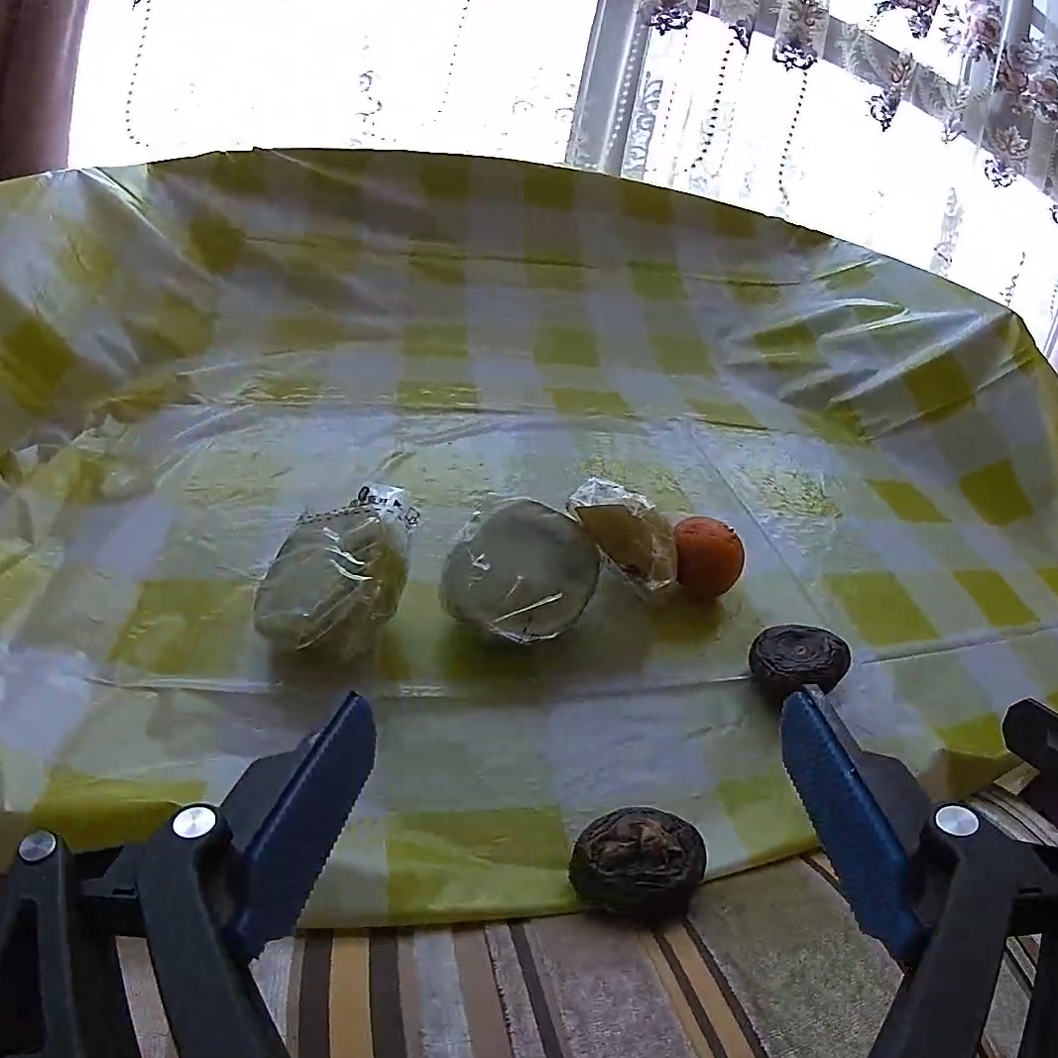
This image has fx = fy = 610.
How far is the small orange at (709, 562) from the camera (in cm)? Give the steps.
Physical span ≈ 3.7 cm
Opposite edges: (706, 516), (713, 598)
Span in pixels = √((713 − 706)² + (598 − 516)²) = 82 px
Depth = focal length × physical span / span in pixels = 610 × 3.7 / 82 = 27.5 cm
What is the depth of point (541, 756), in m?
0.203
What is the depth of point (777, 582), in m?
0.307
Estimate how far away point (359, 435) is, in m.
0.354
